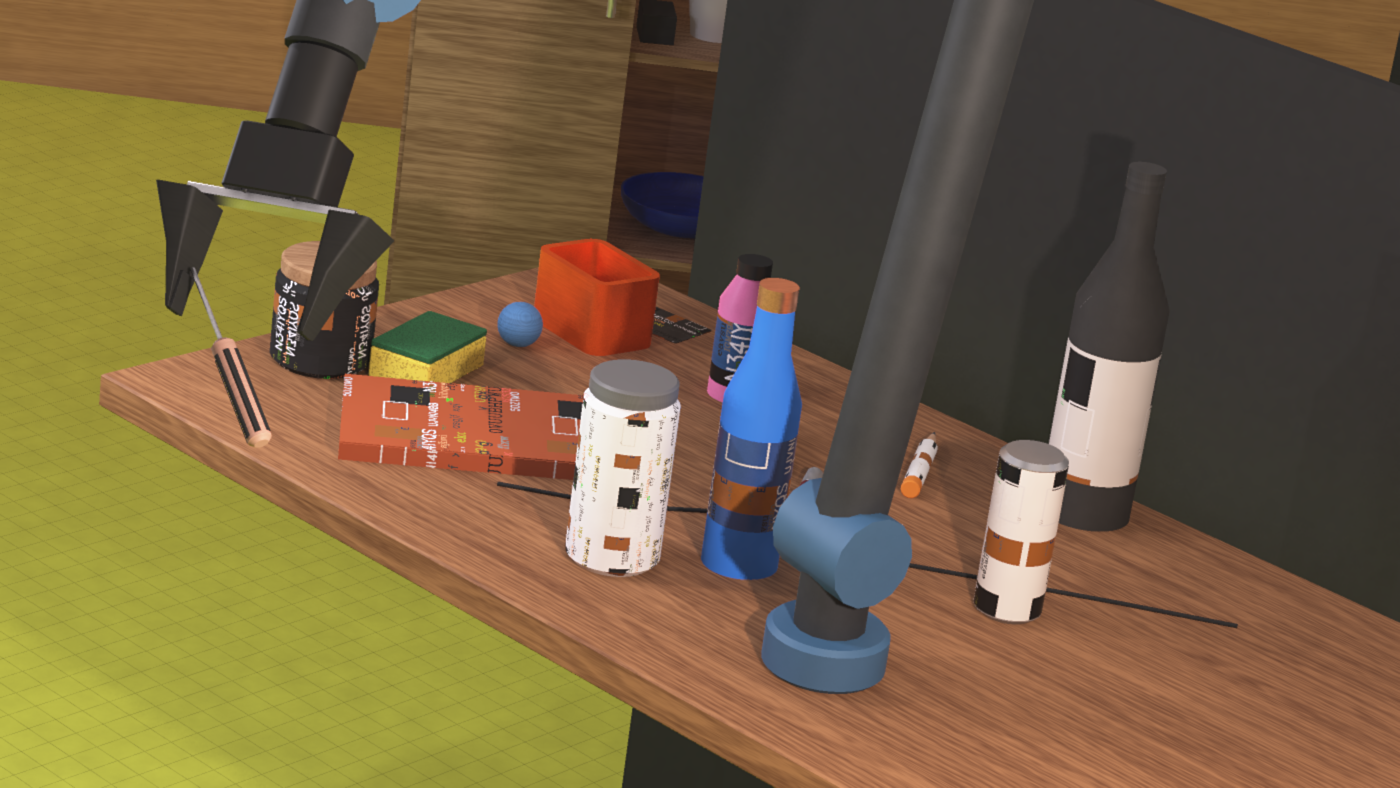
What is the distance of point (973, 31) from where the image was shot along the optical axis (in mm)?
2310

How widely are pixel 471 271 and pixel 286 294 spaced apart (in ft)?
4.832

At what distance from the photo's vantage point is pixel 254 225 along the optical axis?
5043 millimetres

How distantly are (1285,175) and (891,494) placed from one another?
0.617 metres

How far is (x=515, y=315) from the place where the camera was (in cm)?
296.0

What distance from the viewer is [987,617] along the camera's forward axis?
2.599 meters

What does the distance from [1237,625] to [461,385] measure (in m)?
0.677

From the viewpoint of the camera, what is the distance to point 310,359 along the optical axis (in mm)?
2849

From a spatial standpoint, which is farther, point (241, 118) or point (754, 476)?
point (241, 118)

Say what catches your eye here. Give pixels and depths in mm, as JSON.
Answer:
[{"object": "sponge", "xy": [428, 349], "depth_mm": 2859}, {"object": "jar", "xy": [340, 332], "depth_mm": 2843}]

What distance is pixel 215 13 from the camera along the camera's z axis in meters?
5.463

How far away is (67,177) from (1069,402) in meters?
2.713

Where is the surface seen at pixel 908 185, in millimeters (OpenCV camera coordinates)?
(144, -144, 2357)

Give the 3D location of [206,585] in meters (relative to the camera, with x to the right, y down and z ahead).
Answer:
(-0.571, 0.222, 3.942)

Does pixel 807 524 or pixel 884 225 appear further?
pixel 884 225

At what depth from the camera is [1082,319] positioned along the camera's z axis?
2722 millimetres

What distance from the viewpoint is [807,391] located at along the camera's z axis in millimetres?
2972

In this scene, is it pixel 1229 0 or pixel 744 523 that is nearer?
pixel 744 523
